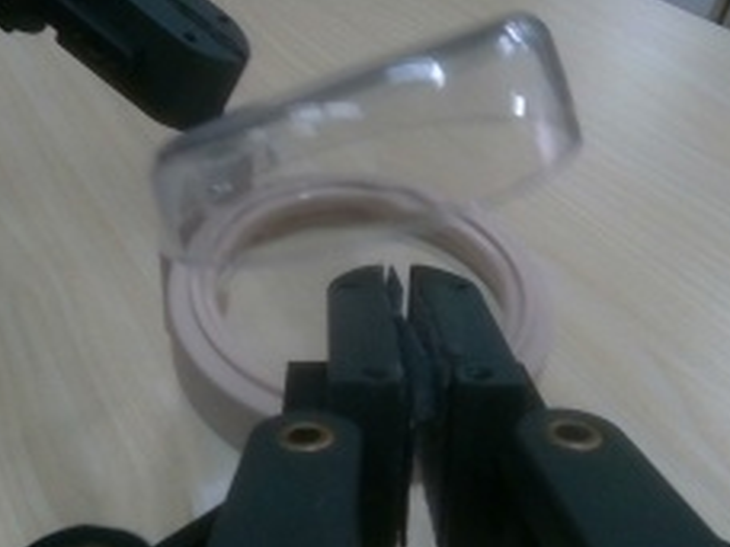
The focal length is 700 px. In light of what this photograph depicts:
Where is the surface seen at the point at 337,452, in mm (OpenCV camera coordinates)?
(-3, 17, 65)

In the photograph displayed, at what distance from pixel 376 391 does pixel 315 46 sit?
0.407m

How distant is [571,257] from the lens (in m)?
0.312

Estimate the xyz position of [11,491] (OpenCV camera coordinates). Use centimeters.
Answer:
(-10.5, 6.4, 20.0)

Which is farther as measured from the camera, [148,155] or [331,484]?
[148,155]

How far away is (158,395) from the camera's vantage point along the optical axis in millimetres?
232

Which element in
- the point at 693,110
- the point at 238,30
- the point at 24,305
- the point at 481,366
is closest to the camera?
the point at 481,366

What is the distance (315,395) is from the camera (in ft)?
0.266

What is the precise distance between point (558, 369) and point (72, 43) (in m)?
0.194

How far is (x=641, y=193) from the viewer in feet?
1.169

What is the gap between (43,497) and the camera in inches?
7.86

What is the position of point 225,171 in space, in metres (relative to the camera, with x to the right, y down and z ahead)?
(-0.033, -0.024, 0.163)

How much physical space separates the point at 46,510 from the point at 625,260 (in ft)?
0.817

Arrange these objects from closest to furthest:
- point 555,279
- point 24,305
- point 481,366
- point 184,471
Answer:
point 481,366
point 184,471
point 24,305
point 555,279

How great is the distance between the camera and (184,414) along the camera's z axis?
22.8 cm

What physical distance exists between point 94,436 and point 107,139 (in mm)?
179

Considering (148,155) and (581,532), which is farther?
(148,155)

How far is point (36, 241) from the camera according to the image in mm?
284

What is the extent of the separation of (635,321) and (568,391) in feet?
0.174

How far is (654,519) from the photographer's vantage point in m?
0.059

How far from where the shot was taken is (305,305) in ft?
0.894

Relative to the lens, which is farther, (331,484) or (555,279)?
(555,279)
